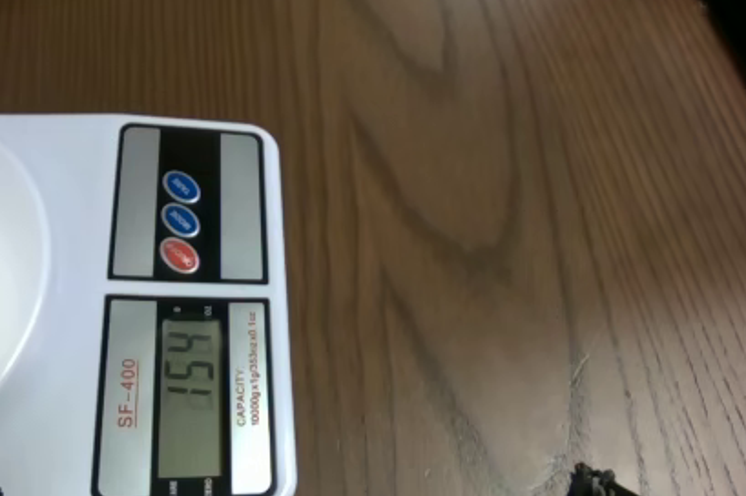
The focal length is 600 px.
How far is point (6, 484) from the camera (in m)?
0.173
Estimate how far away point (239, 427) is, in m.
0.191
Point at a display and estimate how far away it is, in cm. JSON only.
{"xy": [194, 345], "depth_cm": 20.0}
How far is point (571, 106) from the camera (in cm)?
27.9
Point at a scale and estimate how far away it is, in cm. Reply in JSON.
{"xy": [112, 402], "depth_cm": 18.7}
